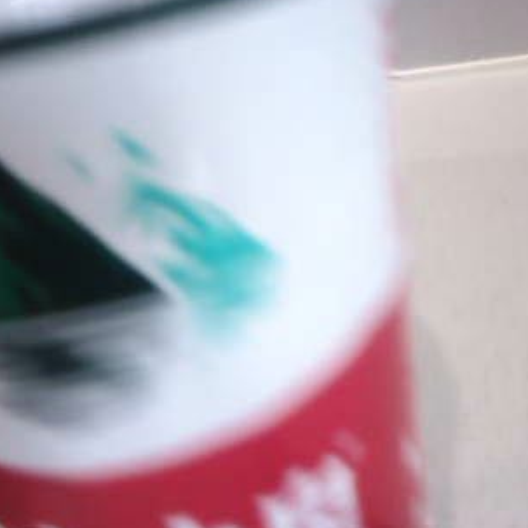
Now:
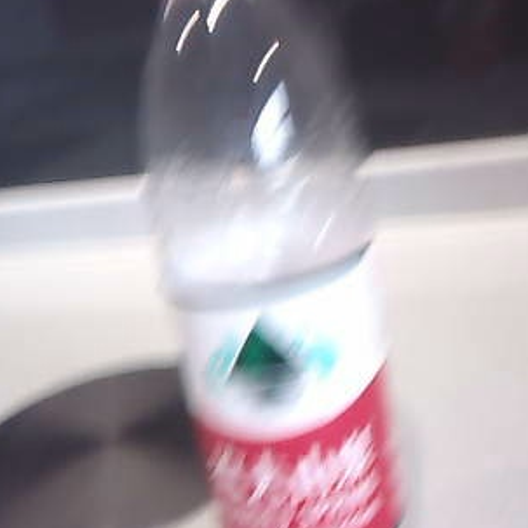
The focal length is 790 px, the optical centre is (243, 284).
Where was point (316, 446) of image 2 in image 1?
[217, 494]
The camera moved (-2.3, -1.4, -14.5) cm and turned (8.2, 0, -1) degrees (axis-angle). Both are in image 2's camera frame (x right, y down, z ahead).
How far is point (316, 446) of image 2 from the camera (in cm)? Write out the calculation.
In image 1: (217, 494)
Lens distortion: small
Without the rotation = (217, 494) rotated by (-8.2, 0, 1) degrees = (211, 620)
Shift in y = 620 − 446 = 174 px
Pixels from centre = 620 − 284 = 336 px
Depth = (focal length × move down − pixels from centre × move ahead) ÷ shift = (790 × (-1.4) − 336 × (-14.5)) ÷ 174 = (-1106 − (-4872)) ÷ 174 = 3766 ÷ 174 = 21.6 cm
